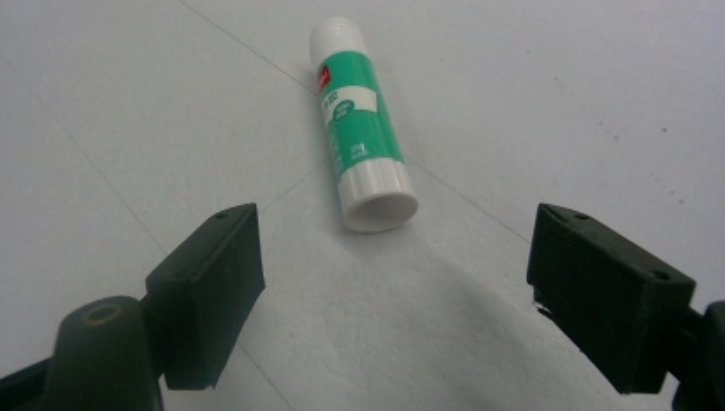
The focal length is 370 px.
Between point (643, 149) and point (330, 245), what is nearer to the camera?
point (330, 245)

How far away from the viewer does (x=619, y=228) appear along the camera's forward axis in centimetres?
13.8

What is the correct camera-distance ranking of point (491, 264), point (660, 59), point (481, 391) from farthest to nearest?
point (660, 59), point (491, 264), point (481, 391)

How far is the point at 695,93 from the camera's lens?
173 mm

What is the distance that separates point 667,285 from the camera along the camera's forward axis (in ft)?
0.205

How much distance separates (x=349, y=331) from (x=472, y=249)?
0.053 meters

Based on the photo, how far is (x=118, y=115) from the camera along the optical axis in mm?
172

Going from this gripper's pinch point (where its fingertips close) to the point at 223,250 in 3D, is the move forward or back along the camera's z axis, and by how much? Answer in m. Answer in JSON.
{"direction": "back", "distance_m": 0.038}

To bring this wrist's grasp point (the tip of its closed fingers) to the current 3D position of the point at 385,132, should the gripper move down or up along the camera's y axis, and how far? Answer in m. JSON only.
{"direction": "up", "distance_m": 0.032}

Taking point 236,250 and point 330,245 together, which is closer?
point 236,250

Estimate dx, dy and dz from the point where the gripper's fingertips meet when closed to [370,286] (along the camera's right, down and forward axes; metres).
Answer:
(-0.006, 0.022, 0.016)

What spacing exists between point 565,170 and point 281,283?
0.121 meters

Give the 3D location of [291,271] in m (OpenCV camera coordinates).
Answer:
(-0.025, 0.023, 0.132)

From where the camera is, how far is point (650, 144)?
0.158 metres

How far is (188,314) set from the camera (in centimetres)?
6.4

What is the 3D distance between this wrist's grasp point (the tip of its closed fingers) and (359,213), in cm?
1.6

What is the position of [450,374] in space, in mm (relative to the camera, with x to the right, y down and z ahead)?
(27, 52, 114)

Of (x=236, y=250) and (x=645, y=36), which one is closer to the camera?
(x=236, y=250)

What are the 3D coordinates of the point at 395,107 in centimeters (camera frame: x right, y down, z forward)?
(1.6, -4.5, 17.1)

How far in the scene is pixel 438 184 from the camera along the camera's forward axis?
14.9 centimetres

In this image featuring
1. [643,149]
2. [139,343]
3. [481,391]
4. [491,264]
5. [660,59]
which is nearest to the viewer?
[139,343]

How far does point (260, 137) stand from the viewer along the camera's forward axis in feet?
0.535

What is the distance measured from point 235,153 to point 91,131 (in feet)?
0.228

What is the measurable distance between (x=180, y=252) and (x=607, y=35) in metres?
0.231

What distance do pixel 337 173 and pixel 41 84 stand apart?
0.166m

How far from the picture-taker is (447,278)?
0.129m

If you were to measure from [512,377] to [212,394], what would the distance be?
9.1 centimetres
